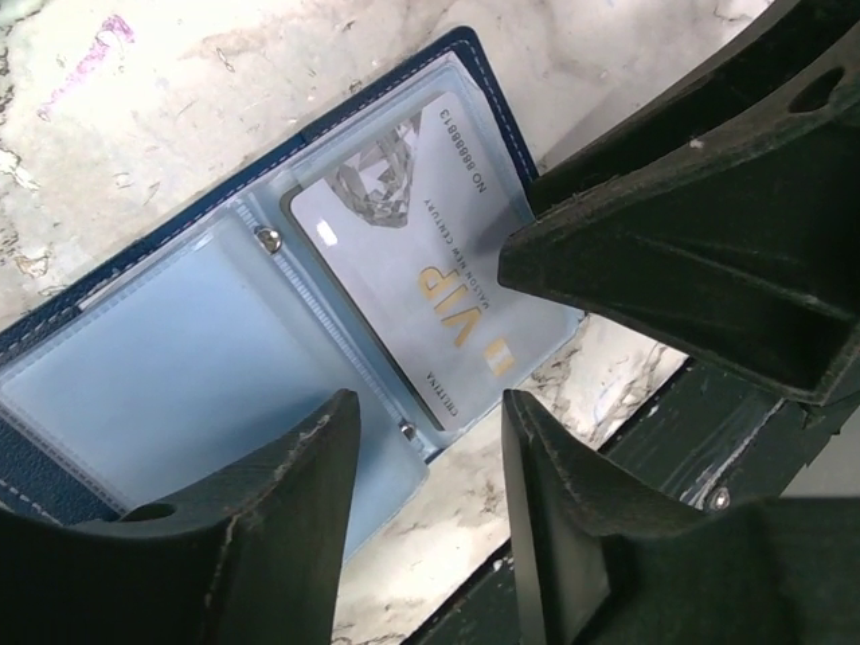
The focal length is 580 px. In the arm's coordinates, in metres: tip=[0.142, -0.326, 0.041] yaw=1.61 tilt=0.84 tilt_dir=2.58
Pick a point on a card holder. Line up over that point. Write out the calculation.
Card holder: pixel (164, 368)
Spot straight below the gripper: (393, 380)
Error right in the image ~ -0.059 m
Error up in the image ~ 0.012 m
Image right, in the arm's axes = (cos(yaw), sin(yaw)) = (cos(1.61), sin(1.61)) = (-0.039, 0.999)
Image up, in the arm's axes = (-sin(yaw), cos(yaw)) = (-0.999, -0.039)
Move = error right * image right + error up * image up = -0.059 * (-0.039, 0.999) + 0.012 * (-0.999, -0.039) = (-0.010, -0.059) m
Target = tip + move = (0.142, -0.326) + (-0.010, -0.059) = (0.132, -0.385) m
Distance to move = sqrt((-0.010)**2 + (-0.059)**2) = 0.060 m
Lined up before the move (within 0.02 m)? 0.060 >= 0.02, so no
